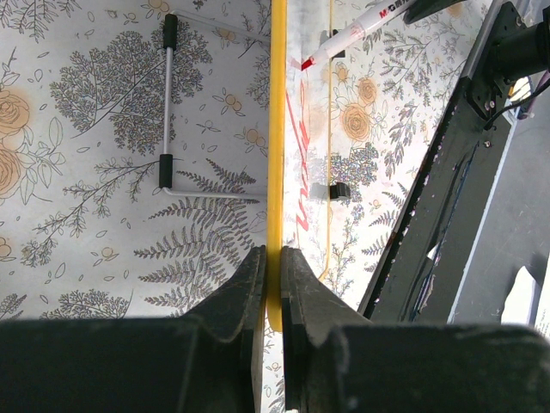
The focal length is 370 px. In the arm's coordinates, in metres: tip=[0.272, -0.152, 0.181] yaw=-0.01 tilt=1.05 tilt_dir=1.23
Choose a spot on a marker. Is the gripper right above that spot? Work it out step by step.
Marker: pixel (363, 21)
Spot straight below the gripper: (174, 250)
Offset right in the picture ≈ 0.046 m
Offset up in the picture ≈ 0.113 m
Picture right, in the arm's axes = (cos(yaw), sin(yaw)) = (cos(-0.01), sin(-0.01)) = (1.000, -0.010)
Picture up, in the arm's axes = (-sin(yaw), cos(yaw)) = (0.010, 1.000)
Move = offset right × picture right + offset up × picture up = 0.046 × (1.000, -0.010) + 0.113 × (0.010, 1.000) = (0.047, 0.113) m
New position = tip + move = (0.272, -0.152) + (0.047, 0.113) = (0.319, -0.039) m
Length of the move = √(0.047² + 0.113²) = 0.122 m
Lined up (within 0.02 m)? 0.122 ≥ 0.02, so no
